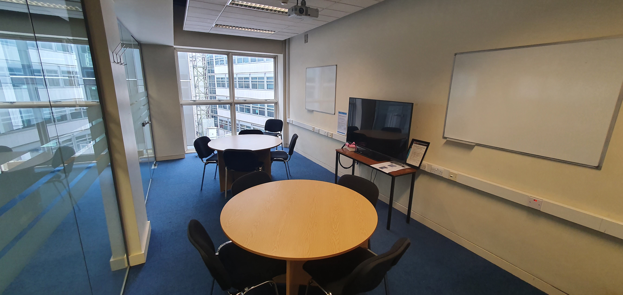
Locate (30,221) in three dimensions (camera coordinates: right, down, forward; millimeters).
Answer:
(-1092, 287, 947)

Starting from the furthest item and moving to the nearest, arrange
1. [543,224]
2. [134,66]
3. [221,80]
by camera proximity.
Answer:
[221,80] > [134,66] > [543,224]

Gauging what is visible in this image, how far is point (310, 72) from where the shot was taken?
550cm

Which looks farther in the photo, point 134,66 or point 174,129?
point 174,129

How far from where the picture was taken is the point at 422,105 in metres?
3.04

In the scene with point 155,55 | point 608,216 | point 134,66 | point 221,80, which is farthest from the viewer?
point 221,80

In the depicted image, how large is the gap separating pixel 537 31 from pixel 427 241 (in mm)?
2296

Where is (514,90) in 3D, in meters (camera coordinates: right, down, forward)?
(1.82, -0.51, 2.19)

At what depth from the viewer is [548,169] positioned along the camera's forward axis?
2.05 metres

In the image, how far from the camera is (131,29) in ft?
12.3

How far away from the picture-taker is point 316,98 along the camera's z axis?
17.6ft

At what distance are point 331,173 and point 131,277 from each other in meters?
3.56

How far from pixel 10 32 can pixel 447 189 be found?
348 centimetres

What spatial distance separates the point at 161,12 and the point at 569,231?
15.2 feet

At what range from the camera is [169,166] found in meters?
5.30

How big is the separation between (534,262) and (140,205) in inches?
151

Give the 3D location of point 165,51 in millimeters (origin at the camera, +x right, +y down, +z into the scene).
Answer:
(-3139, -2068, 5234)

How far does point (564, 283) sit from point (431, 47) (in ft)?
8.45

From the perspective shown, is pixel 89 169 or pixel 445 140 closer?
pixel 89 169

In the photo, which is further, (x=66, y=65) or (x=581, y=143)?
(x=581, y=143)

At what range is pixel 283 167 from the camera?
17.8ft

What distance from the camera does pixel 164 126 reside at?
18.1 feet

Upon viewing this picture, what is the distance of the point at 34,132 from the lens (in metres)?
1.01
